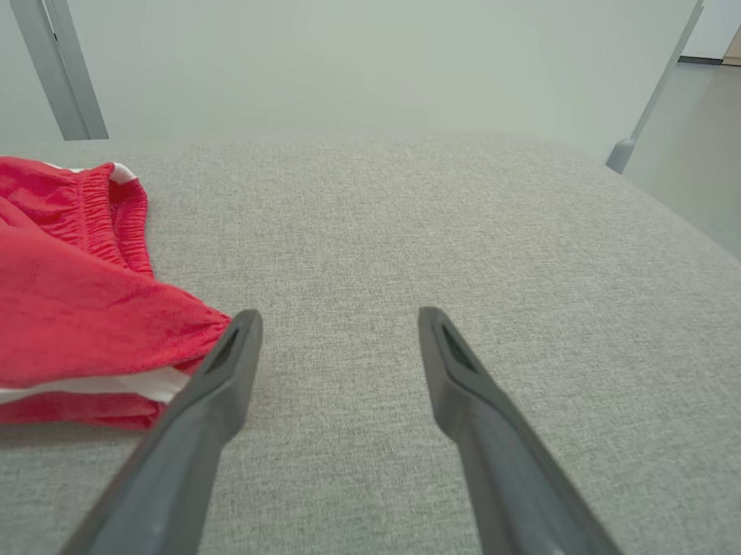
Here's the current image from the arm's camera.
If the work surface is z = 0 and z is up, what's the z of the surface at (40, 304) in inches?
2.5 in
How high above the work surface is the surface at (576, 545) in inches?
3.4 in
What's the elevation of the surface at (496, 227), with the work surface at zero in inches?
0.0 in
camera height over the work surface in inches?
5.7 in
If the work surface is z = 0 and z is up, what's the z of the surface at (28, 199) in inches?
0.9 in
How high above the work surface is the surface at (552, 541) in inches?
3.3 in
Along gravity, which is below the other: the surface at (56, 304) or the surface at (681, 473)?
the surface at (681, 473)
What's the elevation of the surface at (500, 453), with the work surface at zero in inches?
3.1 in
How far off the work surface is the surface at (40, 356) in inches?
2.1 in
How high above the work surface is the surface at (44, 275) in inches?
2.7 in
